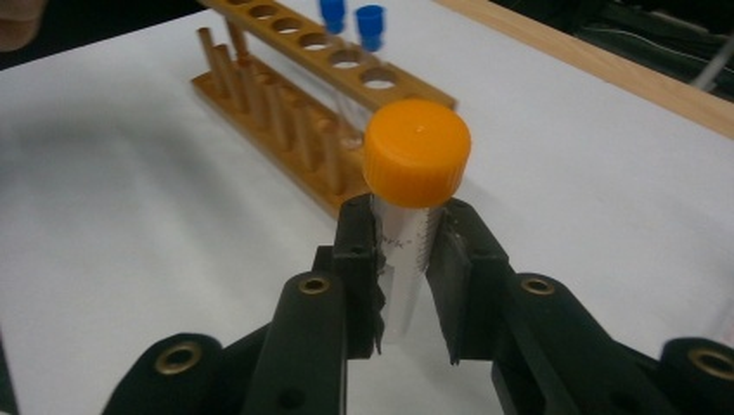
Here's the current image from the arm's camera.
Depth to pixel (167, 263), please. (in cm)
About 24.3 centimetres

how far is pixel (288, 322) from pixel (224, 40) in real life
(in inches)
About 17.4 inches

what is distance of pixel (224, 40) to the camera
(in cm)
About 42.3 centimetres

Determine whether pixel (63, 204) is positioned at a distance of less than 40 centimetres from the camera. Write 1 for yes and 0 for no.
1

